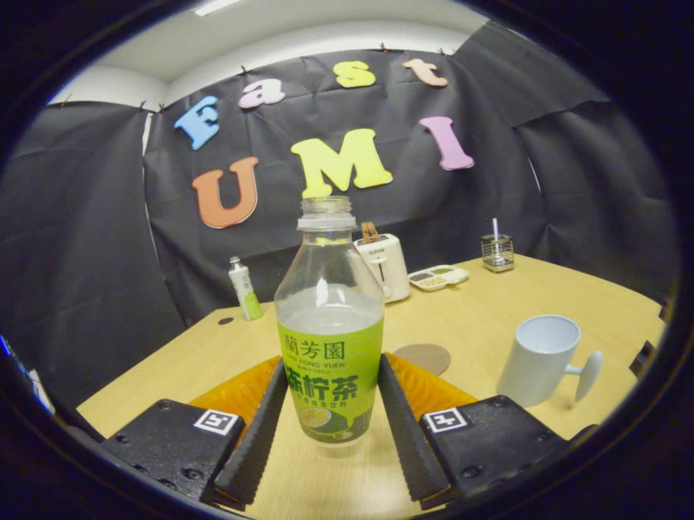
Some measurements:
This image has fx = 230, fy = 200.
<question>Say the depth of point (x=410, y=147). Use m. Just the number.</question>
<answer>0.779</answer>
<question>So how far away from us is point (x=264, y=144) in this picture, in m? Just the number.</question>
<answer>0.794</answer>
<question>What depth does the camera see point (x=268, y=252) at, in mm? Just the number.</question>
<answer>832</answer>
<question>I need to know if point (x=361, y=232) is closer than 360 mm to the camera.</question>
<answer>No</answer>
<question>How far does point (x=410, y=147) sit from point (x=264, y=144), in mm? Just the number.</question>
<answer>584</answer>
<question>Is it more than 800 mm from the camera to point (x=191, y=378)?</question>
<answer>No</answer>
